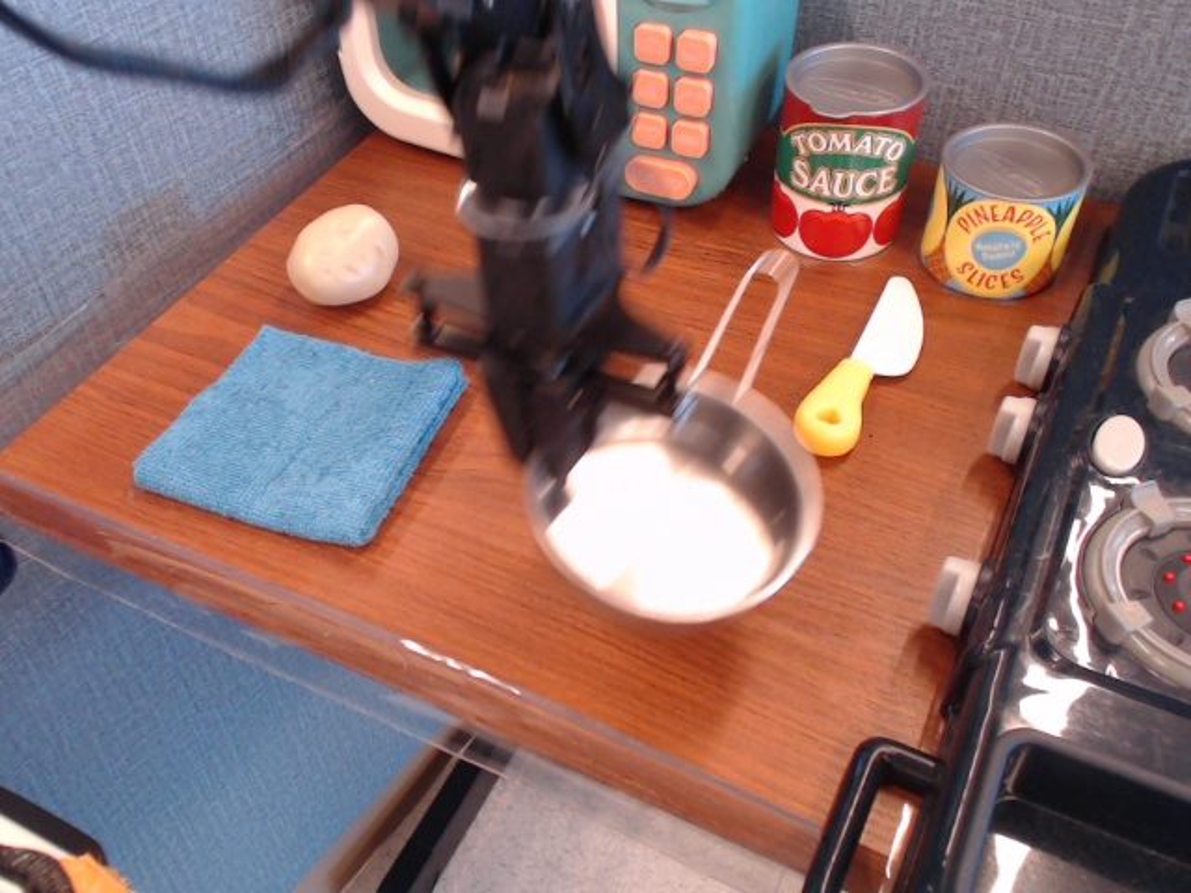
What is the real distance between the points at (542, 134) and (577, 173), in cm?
2.6
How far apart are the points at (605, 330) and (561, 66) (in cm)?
9.0
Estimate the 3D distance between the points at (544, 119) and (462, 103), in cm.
2.4
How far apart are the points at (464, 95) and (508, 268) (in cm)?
5.5
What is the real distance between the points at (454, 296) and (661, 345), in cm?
7.4
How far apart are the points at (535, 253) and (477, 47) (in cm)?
6.1
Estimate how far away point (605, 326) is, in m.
0.35
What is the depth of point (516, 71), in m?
0.31
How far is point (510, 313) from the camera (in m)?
0.35
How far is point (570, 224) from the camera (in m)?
0.32
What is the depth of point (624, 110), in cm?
32.8
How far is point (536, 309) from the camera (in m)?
0.35
